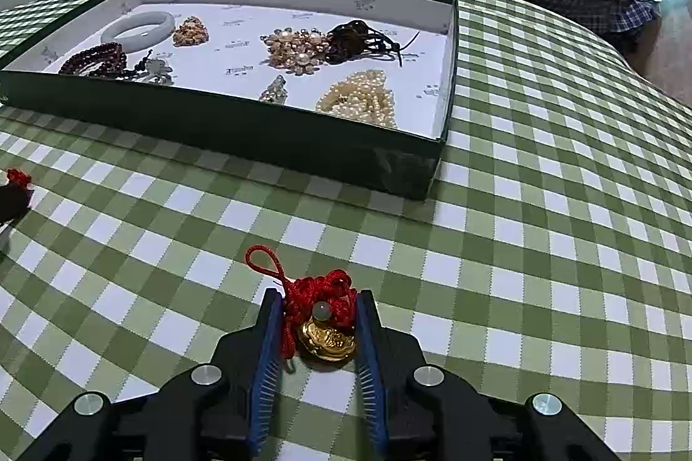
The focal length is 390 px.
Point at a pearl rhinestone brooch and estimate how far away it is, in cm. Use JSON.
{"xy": [299, 53], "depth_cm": 24.1}
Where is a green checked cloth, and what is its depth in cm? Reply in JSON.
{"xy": [597, 250], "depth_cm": 15.4}
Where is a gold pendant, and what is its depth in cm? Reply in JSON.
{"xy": [324, 341], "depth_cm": 12.0}
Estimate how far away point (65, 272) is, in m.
0.140
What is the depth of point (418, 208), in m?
0.169
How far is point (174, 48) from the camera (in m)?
0.271
